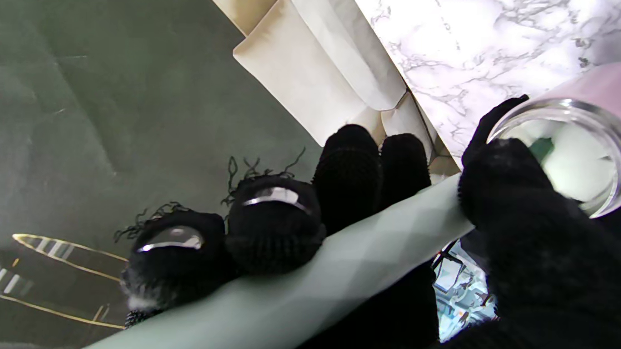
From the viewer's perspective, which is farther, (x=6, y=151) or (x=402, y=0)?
(x=6, y=151)

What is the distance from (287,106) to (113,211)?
38.8 cm

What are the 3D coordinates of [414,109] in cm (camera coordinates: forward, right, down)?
(82.3, 28.3, -17.7)

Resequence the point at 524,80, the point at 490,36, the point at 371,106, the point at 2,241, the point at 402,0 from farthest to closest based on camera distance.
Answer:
the point at 371,106
the point at 2,241
the point at 402,0
the point at 524,80
the point at 490,36

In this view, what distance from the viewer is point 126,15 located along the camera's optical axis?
1.409ft

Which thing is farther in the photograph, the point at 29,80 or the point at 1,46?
the point at 29,80

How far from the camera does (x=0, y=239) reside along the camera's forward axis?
0.465 metres

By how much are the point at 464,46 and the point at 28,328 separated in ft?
2.836

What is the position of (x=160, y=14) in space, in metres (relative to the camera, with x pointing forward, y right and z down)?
(0.455, -0.227, -0.242)

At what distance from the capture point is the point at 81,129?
0.463 m

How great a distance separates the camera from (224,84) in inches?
22.14

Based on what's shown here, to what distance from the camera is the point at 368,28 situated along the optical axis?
63.3 centimetres

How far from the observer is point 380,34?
48.3cm

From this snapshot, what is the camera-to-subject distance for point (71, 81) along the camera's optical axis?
42.5 centimetres

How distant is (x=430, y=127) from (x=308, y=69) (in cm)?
46.7

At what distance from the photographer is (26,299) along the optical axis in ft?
1.721

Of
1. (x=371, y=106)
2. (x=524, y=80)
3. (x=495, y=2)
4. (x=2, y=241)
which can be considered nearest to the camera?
(x=495, y=2)

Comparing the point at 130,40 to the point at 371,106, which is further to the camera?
the point at 371,106

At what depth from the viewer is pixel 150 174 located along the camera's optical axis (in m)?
0.560

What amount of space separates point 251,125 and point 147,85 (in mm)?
203

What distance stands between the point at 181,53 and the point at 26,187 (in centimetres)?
31.0

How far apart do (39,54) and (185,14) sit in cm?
20.1

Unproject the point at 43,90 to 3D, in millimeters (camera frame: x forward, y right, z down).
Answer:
(410, -364, -114)
